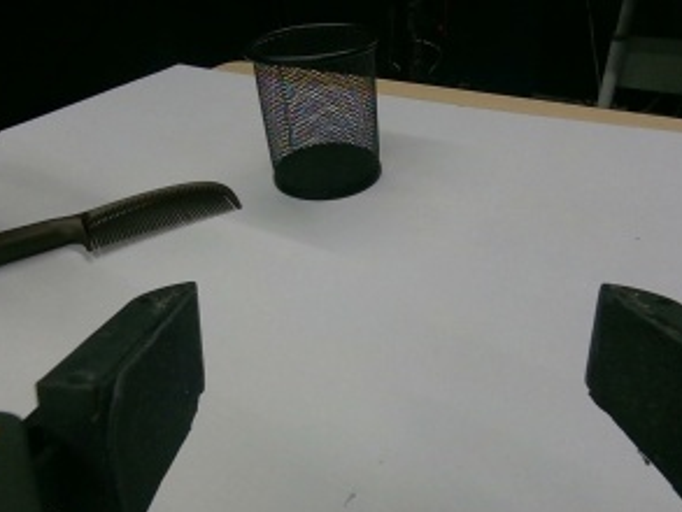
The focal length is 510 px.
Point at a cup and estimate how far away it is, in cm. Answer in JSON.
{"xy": [313, 59], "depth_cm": 29.8}
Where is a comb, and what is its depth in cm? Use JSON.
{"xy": [157, 210], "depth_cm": 35.7}
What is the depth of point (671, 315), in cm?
8.2
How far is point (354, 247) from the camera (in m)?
0.314
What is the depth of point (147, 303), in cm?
8.6
